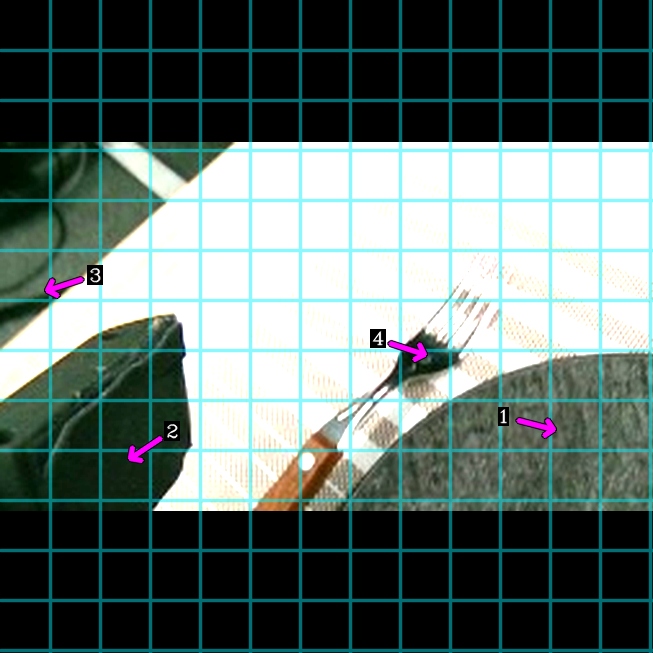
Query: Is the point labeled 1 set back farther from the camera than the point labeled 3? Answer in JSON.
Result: {"answer": false}
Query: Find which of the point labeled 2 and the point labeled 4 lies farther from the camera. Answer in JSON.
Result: {"answer": "point labeled 4"}
